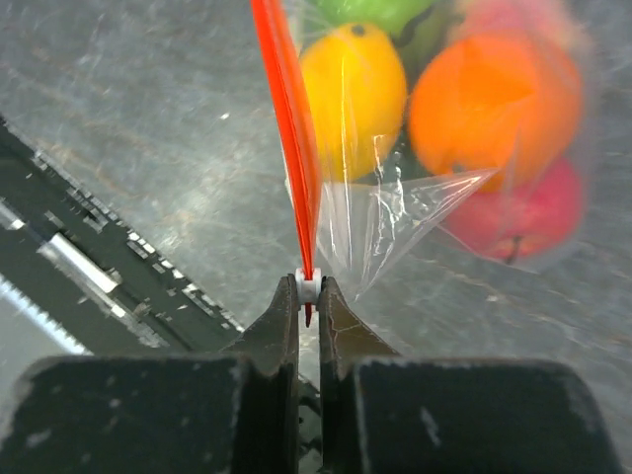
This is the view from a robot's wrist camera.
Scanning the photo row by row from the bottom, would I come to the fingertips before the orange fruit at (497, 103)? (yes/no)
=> Yes
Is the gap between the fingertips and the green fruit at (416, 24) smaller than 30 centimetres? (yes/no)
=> Yes
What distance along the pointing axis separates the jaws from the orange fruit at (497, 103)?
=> 14.9 centimetres
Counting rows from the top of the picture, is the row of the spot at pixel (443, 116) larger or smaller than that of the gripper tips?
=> Smaller
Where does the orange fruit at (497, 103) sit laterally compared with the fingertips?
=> Right: 12.3 centimetres
